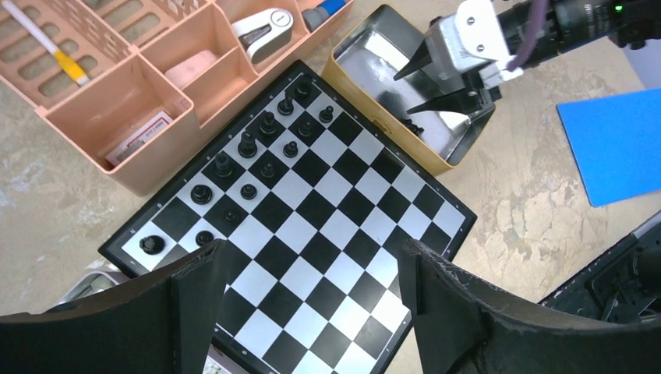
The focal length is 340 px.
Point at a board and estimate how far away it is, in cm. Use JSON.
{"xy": [315, 317], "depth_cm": 32.6}
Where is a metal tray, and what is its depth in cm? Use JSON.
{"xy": [375, 51], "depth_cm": 42.9}
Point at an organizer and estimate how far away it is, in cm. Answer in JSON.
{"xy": [125, 47], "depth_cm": 26.9}
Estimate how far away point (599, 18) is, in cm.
26.3
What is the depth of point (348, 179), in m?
0.37
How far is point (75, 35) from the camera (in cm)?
33.1
